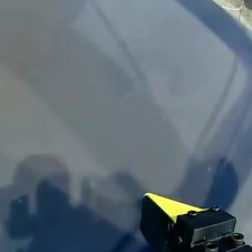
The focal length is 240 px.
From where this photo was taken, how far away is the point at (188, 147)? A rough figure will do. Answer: 0.35 meters
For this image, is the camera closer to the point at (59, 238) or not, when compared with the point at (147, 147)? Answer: Yes
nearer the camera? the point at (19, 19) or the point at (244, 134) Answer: The point at (19, 19)
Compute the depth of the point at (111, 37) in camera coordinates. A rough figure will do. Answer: 0.36 meters
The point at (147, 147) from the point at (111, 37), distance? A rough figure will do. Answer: 0.18 meters
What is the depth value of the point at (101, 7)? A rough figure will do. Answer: 0.37 meters
